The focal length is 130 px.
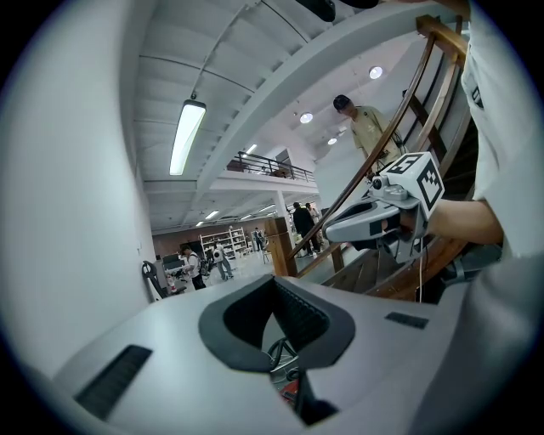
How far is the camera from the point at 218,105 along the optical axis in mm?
1090

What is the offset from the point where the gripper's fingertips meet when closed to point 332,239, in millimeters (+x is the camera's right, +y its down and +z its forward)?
(78, -19, 59)

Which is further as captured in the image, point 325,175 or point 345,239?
point 325,175

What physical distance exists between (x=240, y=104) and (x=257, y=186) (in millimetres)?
2602

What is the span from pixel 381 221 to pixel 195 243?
6.201m

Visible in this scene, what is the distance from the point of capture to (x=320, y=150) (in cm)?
663.2

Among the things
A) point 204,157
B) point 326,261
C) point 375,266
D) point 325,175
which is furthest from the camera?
point 326,261

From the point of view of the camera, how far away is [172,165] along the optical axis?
129.4 centimetres

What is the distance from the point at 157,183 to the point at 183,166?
1.271 metres

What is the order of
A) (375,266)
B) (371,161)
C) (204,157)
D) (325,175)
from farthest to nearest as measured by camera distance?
(325,175) → (204,157) → (375,266) → (371,161)

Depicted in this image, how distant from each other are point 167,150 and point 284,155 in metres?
5.250

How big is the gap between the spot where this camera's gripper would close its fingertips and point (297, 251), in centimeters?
101.2

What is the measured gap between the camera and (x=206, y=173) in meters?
2.088

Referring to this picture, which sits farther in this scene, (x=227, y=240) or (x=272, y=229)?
(x=227, y=240)

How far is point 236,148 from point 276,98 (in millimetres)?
860

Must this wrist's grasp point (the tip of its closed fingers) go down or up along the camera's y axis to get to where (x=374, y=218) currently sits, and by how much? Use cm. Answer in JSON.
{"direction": "up", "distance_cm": 4.8}

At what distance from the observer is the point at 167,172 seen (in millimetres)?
1884

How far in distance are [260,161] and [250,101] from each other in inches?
129.54

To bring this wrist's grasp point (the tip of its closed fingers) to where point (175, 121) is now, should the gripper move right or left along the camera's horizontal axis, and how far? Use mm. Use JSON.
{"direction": "left", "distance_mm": 1098}

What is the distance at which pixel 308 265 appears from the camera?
0.979m

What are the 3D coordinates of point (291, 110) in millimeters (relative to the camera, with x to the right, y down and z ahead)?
(742, -3888, 3930)

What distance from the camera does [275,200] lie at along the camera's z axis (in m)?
4.316

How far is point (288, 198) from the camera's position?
210.14 inches

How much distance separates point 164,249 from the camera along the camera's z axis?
460.3cm

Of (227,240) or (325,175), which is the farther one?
(227,240)

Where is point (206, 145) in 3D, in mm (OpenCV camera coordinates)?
(-984, -1039, 1660)

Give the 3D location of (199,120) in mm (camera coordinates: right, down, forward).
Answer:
(-617, -807, 856)
